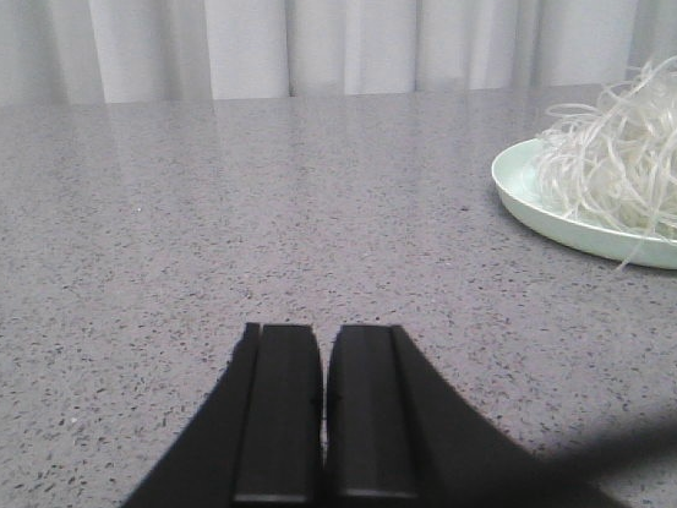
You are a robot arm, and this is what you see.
> Give the depth of the spot at pixel (549, 277) relative to the camera. In cm, please. No need to be exact. Just the number.
30
> What's the z-distance of the spot at pixel (323, 311) from the camera in cm? No need to be exact. Just the number.
28
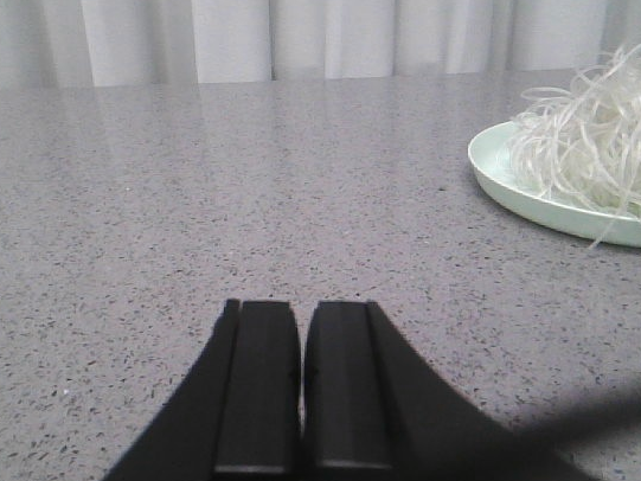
> Give the depth of the spot at pixel (32, 203) relative to the camera. In cm, please. No need to be exact. Just the number.
38
> What's the z-distance of the spot at pixel (613, 480) from the camera in cm? No need to be exact. Just the number.
18
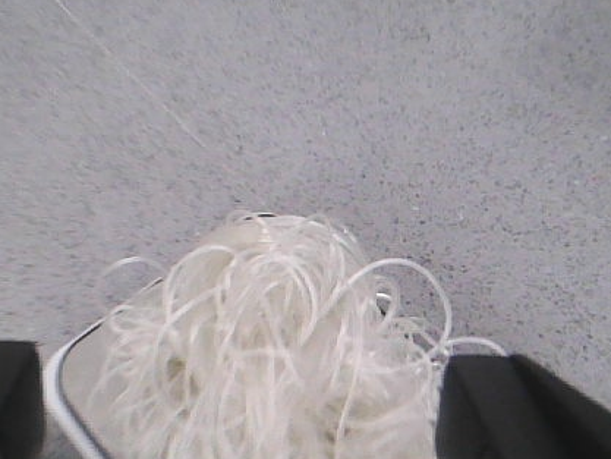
> Give the depth of the spot at pixel (161, 0) relative to the camera. In cm, please. No need to be exact. Just the number.
47
> What's the z-distance of the spot at pixel (391, 154) from the camera in cm? No need to be exact. Just the number.
43
